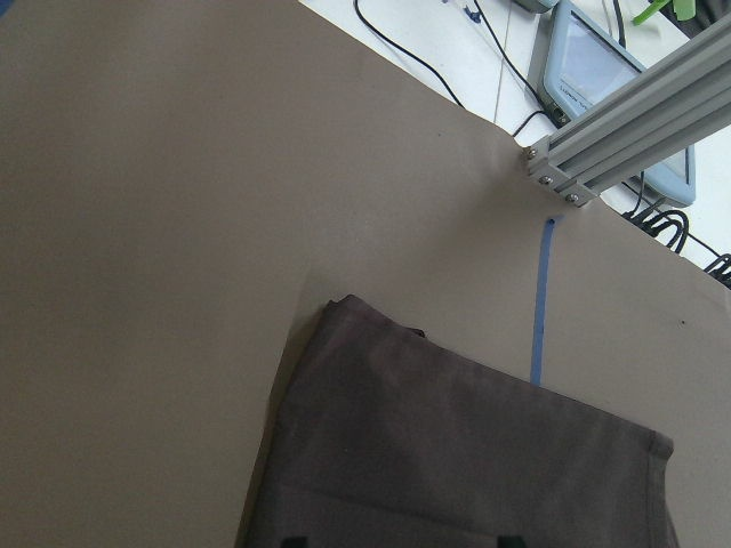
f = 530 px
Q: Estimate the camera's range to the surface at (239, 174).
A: 322 mm
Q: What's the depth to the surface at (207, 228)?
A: 300 mm
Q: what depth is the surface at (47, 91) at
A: 280 mm
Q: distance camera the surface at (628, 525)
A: 389 mm
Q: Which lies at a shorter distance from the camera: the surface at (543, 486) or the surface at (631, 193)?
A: the surface at (543, 486)
